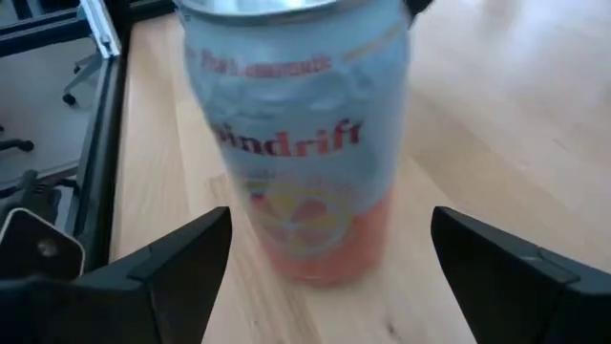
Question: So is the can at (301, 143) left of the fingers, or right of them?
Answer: left

